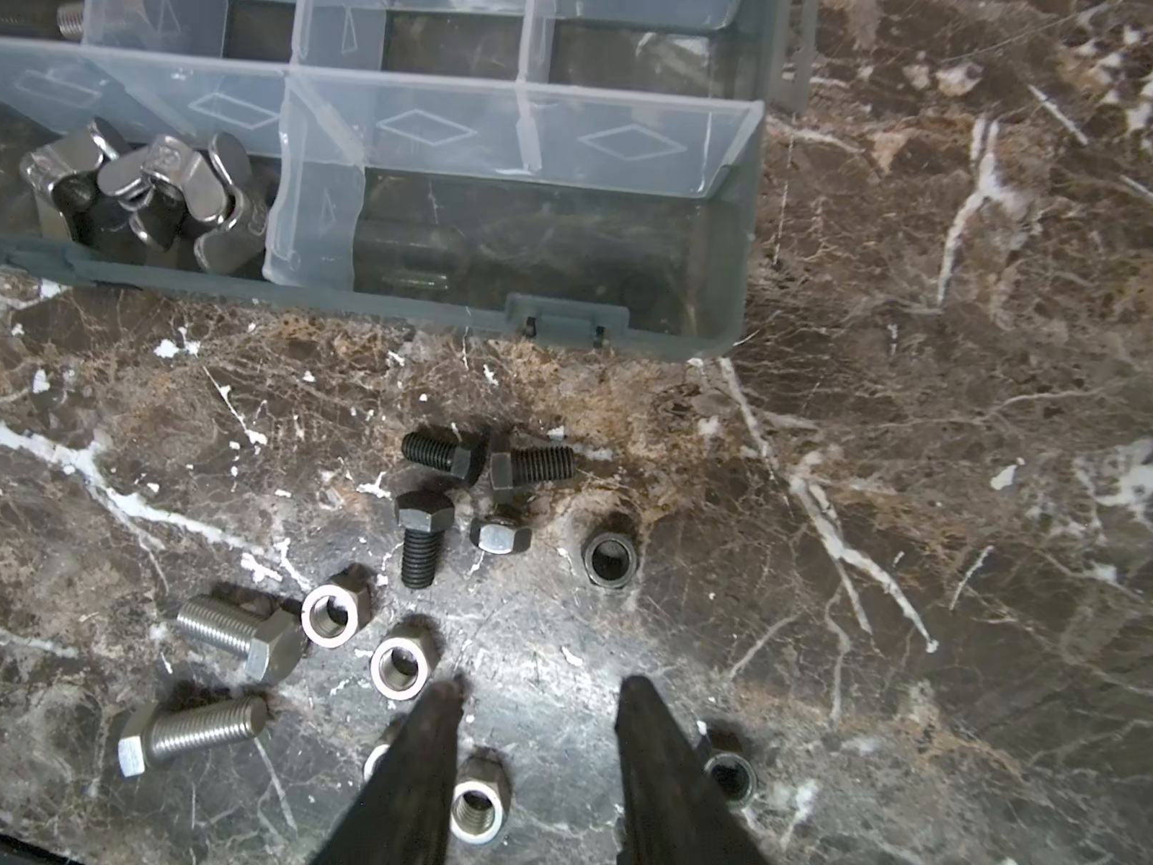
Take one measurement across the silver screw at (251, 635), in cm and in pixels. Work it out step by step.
Actual size ≈ 5.2 cm
Edges: (185, 603), (298, 659)
Size in pixels = sqrt((298 - 185)^2 + (659 - 603)^2) = 126 px
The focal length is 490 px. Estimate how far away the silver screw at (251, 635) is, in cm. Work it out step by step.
Distance from the camera = focal length * actual size / size in pixels = 490 * 5.2 / 126 = 20.2 cm
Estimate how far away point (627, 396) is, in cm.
20.1
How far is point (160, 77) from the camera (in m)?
0.165
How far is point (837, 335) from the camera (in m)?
0.195
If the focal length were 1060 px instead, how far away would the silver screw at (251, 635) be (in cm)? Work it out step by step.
Distance from the camera = focal length * actual size / size in pixels = 1060 * 5.2 / 126 = 43.7 cm
